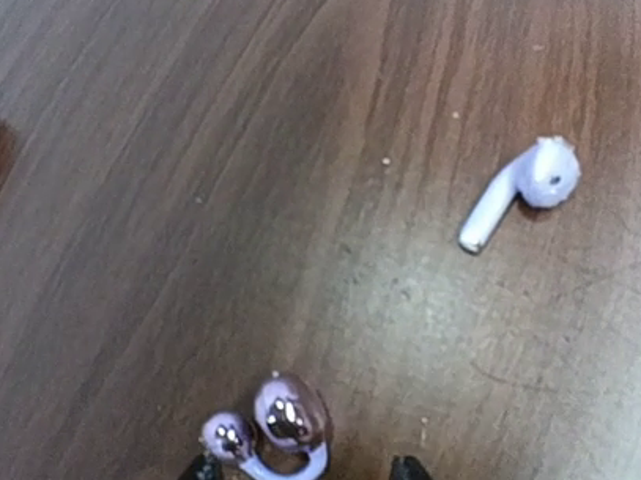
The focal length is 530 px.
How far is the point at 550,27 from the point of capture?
137mm

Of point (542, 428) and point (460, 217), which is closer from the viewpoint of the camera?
point (542, 428)

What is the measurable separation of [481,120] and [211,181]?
7.6 centimetres

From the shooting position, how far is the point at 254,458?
11.5 cm

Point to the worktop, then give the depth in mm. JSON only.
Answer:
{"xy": [257, 49], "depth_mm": 158}

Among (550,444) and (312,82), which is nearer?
(550,444)

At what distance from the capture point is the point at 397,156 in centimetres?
13.5

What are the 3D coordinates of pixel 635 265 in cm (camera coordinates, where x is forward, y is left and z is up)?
(11.2, -7.5, -0.7)

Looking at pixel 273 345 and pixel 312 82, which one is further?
pixel 312 82

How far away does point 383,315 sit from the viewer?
123 mm

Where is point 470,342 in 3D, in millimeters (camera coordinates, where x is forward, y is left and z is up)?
(116, -34, -23)

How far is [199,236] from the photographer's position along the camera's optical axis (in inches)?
5.55

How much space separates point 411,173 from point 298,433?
69mm

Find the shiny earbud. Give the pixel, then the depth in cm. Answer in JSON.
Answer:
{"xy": [274, 428], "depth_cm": 10.9}

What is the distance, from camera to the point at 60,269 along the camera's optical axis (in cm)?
14.9

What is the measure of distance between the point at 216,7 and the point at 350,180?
8.6 cm

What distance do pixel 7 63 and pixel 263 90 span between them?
0.421 ft

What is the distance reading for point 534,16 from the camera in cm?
14.0

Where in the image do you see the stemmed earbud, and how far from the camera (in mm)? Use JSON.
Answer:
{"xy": [540, 175], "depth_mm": 112}

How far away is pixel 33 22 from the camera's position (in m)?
0.197
